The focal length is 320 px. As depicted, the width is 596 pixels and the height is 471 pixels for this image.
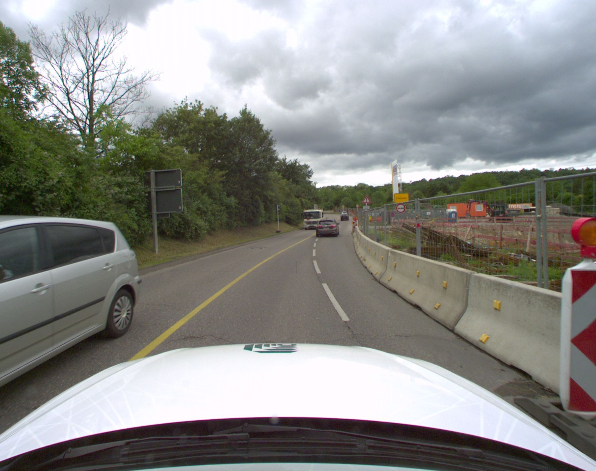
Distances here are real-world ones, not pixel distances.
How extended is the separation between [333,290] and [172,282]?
13.0 feet

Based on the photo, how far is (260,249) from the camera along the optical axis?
16.9 metres

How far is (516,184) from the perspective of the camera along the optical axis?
14.6 ft

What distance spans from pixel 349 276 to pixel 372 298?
2471mm

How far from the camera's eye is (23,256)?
12.1 feet

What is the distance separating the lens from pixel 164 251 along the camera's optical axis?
1383 cm

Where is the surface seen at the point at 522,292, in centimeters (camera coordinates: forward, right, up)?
(722, 456, -113)

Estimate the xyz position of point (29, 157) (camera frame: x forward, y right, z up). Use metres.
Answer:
(6.70, -6.13, 1.76)

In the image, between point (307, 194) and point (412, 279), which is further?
point (307, 194)

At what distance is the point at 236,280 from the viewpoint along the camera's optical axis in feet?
27.1

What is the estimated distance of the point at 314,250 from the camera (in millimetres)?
16200

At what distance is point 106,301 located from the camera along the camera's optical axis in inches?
148

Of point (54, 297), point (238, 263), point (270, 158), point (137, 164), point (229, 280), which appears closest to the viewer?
point (54, 297)

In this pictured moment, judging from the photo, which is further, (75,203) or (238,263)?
(238,263)

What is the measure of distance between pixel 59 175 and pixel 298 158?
54.4 metres

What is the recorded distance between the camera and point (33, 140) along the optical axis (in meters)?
7.39

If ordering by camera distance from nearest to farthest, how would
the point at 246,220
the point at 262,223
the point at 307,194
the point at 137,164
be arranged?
the point at 137,164 < the point at 246,220 < the point at 262,223 < the point at 307,194

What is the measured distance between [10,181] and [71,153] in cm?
299

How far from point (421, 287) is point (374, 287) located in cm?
160

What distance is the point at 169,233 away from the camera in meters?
15.8

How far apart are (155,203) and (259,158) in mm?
14432

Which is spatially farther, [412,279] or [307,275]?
[307,275]

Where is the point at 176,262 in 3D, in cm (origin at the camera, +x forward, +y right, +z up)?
(1133, -442, -98)
